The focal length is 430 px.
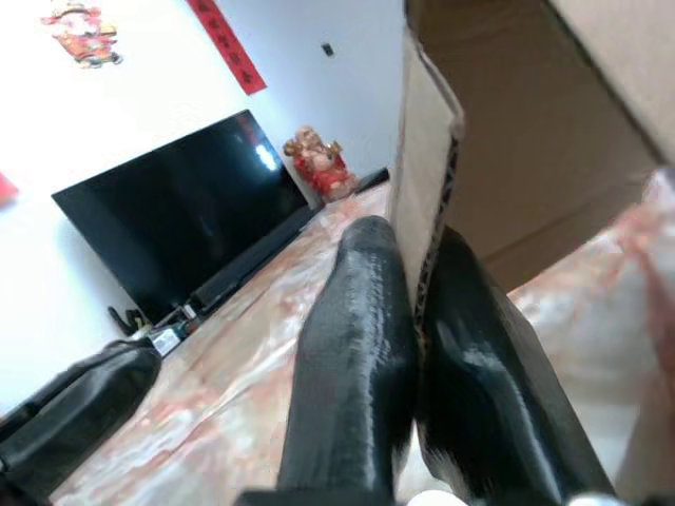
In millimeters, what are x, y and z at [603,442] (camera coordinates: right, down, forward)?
(120, 87, 190)

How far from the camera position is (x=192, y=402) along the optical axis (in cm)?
51.7

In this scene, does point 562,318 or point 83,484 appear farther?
point 83,484

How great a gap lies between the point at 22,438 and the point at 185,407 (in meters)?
0.359

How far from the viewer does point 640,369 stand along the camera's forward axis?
216 millimetres

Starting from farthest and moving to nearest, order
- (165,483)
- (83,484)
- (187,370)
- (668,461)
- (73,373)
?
1. (187,370)
2. (83,484)
3. (165,483)
4. (73,373)
5. (668,461)

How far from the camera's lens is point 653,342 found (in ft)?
0.740

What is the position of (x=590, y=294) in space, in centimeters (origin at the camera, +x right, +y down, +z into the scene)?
(17.0, 3.2, 28.4)

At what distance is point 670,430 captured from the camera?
18.2 cm

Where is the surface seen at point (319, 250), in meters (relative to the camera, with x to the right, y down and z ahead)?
(-0.031, 0.005, 0.805)

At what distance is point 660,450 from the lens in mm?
176

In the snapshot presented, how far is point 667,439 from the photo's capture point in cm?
18.0

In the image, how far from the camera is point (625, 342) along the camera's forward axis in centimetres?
23.5

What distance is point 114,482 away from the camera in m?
0.453

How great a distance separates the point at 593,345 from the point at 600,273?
0.242ft

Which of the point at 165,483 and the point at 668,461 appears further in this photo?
the point at 165,483

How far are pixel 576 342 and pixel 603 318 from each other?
0.077 feet

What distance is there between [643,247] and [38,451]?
1.214 ft

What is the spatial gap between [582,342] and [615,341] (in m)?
0.017

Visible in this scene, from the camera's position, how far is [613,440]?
0.189 m

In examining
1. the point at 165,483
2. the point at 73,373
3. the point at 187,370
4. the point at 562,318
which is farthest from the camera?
the point at 187,370

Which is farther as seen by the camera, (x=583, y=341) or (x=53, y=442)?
(x=583, y=341)

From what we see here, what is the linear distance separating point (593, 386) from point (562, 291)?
9.7cm
